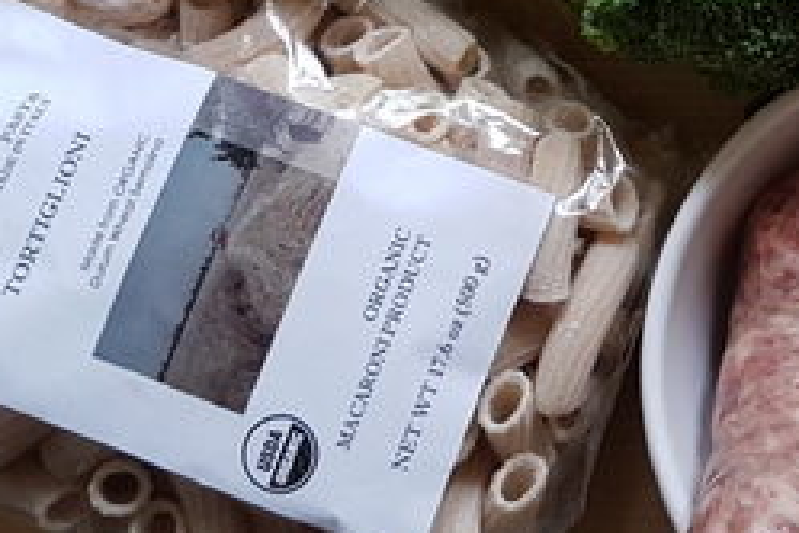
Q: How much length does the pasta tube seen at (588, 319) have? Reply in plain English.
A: The actual length of the pasta tube seen at (588, 319) is close to 4.5 cm.
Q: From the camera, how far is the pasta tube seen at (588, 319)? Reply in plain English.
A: Seen from the camera, the pasta tube seen at (588, 319) lies at a depth of 58.5 cm.
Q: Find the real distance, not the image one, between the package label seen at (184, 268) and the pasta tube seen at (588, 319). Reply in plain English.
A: The distance separating the package label seen at (184, 268) and the pasta tube seen at (588, 319) is roughly 8.1 cm.
